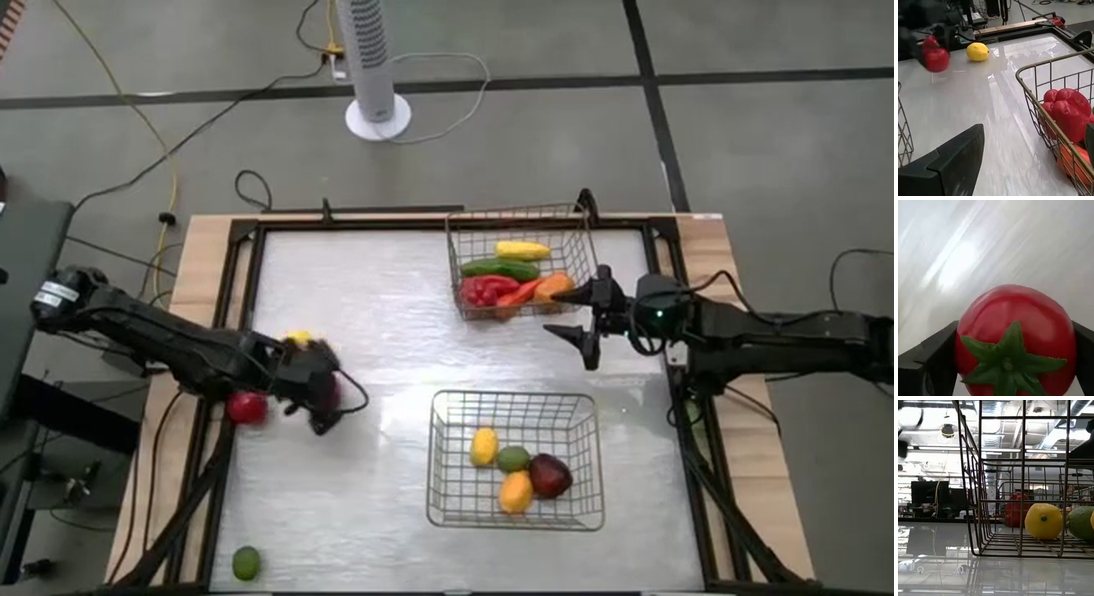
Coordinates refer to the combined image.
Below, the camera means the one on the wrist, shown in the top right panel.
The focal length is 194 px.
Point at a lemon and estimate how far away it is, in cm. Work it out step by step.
Location: (977, 50)
Endpoints: (966, 52), (988, 52)
Span in pixels = 988 - 966 = 22 px
Actual span ~ 6.3 cm
Distance = focal length * actual span / span in pixels = 194 * 6.3 / 22 = 55.6 cm
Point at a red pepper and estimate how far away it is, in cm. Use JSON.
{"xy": [1068, 114], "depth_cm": 24.8}
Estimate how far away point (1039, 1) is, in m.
4.283
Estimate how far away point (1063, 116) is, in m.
0.248
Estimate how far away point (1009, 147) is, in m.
0.323
